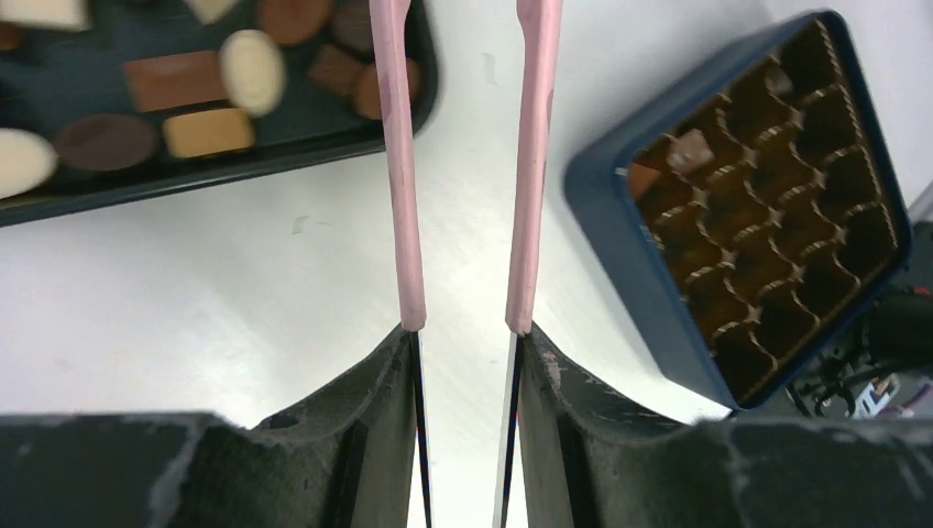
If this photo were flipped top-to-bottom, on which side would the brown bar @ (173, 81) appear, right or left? left
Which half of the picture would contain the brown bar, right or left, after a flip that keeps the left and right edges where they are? left
